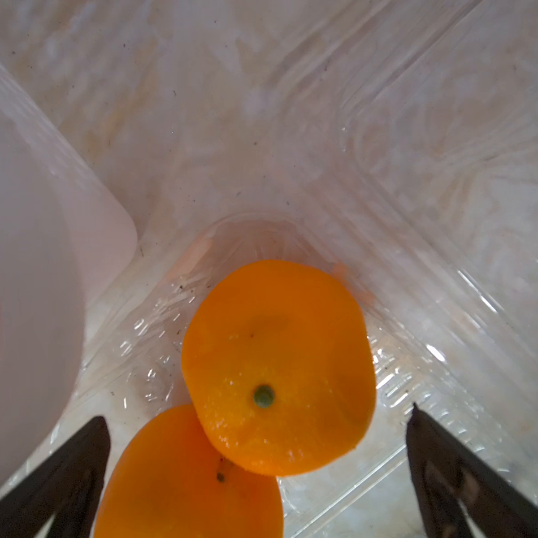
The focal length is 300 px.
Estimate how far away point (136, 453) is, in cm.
11.4
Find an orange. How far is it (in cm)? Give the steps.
Pixel: (277, 352)
Edge pixels: (188, 387), (369, 347)
Size in pixels = sqrt((369 - 188)^2 + (387 - 347)^2) = 185 px
Real size: about 6.6 cm
Distance = focal length * real size / size in pixels = 300 * 6.6 / 185 = 10.7 cm
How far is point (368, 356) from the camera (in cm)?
10.9
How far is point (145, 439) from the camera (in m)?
0.12
